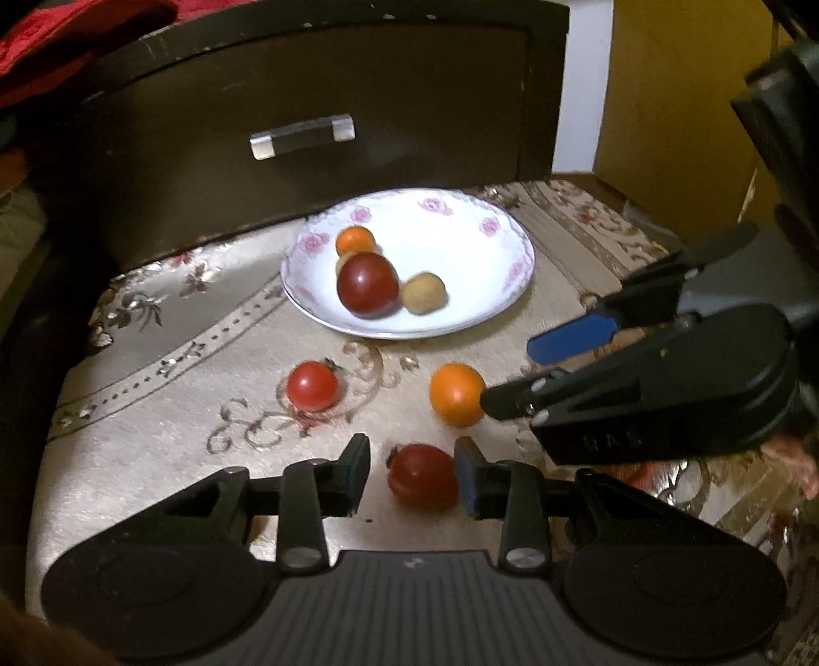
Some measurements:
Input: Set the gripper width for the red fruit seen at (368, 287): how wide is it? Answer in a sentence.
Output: From the image, the width of the red fruit seen at (368, 287) is estimated at 0.039 metres.
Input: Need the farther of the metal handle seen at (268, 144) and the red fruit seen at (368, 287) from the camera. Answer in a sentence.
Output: Of the metal handle seen at (268, 144) and the red fruit seen at (368, 287), the one with the larger depth is the metal handle.
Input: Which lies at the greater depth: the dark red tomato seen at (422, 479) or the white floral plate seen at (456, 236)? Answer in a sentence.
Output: Of the dark red tomato seen at (422, 479) and the white floral plate seen at (456, 236), the one farther from the camera is the white floral plate.
